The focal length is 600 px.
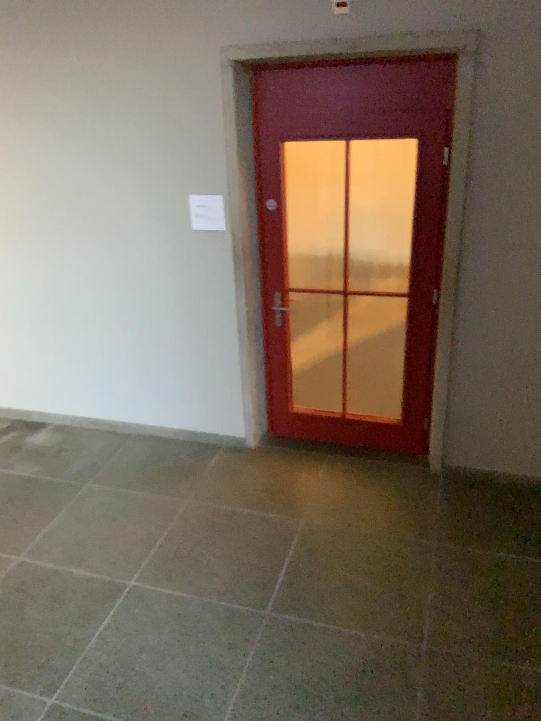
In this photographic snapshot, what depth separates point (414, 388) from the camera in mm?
3797

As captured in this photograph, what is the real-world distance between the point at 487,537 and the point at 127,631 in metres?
1.91

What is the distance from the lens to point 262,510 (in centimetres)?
355

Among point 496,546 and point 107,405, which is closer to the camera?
point 496,546

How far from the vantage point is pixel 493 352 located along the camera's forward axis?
339 cm

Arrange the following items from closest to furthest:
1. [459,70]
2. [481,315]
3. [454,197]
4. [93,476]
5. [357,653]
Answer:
[357,653], [459,70], [454,197], [481,315], [93,476]

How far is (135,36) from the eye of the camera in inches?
130

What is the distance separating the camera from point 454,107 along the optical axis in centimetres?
294

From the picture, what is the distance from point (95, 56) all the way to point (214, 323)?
168 centimetres

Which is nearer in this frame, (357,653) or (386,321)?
(357,653)

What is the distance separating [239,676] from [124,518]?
1.28m

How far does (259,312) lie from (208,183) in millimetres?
874

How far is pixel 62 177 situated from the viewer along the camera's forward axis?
379 centimetres

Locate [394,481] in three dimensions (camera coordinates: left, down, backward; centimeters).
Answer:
(-78, 80, -375)

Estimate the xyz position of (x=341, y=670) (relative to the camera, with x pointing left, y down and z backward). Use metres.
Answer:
(-0.30, 1.34, -2.55)

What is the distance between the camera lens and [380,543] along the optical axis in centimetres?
324

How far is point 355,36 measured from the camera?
118 inches

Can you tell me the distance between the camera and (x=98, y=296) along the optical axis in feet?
13.3

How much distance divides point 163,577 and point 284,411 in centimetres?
146

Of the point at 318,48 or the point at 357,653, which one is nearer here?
the point at 357,653

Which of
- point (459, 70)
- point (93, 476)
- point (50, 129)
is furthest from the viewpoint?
point (93, 476)

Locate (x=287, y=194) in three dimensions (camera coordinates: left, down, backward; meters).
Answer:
(-0.11, -0.93, -3.54)

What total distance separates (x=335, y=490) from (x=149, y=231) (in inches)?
77.6
